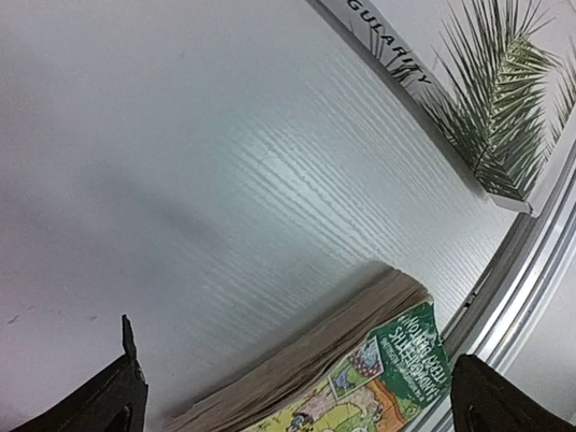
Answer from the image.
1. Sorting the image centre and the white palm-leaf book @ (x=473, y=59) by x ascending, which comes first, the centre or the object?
the centre
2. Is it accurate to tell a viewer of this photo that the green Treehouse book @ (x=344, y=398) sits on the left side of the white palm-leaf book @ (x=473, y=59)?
yes
